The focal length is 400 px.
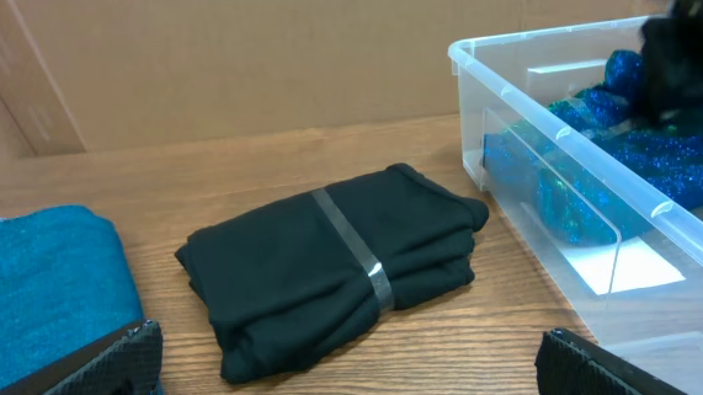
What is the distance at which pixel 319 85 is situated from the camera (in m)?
0.590

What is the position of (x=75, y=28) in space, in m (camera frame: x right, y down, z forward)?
(-0.375, -0.229, 0.543)

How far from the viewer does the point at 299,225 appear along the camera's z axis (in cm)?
34.1

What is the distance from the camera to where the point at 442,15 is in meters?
0.541

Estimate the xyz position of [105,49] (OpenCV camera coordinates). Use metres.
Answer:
(-0.344, -0.206, 0.558)

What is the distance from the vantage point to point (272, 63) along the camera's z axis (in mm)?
571

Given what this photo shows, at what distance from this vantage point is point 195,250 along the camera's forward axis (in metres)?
0.324

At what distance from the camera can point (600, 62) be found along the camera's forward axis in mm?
426

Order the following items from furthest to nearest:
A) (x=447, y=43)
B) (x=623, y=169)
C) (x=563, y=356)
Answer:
1. (x=447, y=43)
2. (x=623, y=169)
3. (x=563, y=356)

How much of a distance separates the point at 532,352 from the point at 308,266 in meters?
0.165

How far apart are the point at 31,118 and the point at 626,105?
2.576 ft

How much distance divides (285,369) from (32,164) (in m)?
0.600

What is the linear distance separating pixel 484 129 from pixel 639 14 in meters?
0.374

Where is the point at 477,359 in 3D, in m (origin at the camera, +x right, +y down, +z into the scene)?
(0.084, 0.109, 0.264)

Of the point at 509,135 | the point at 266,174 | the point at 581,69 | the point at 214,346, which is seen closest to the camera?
the point at 214,346

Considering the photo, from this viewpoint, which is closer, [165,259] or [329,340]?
[329,340]

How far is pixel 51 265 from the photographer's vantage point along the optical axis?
30.9cm

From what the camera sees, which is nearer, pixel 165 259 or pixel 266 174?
pixel 165 259

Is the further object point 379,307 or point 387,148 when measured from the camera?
point 387,148

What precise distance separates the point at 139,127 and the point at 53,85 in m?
0.127

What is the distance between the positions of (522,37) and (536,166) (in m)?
0.200

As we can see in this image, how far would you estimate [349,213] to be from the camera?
1.145 feet

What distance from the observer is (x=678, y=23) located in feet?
1.035
